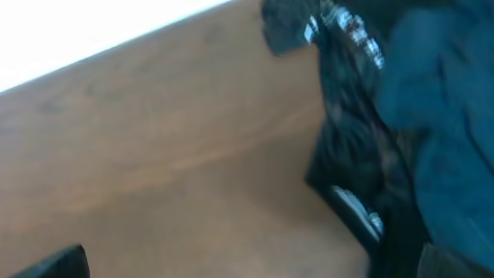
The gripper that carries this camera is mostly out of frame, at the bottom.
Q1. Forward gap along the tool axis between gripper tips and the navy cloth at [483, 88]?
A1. Roughly 30.9 cm ahead of the tips.

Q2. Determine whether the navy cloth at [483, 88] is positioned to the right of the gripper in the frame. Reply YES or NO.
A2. YES

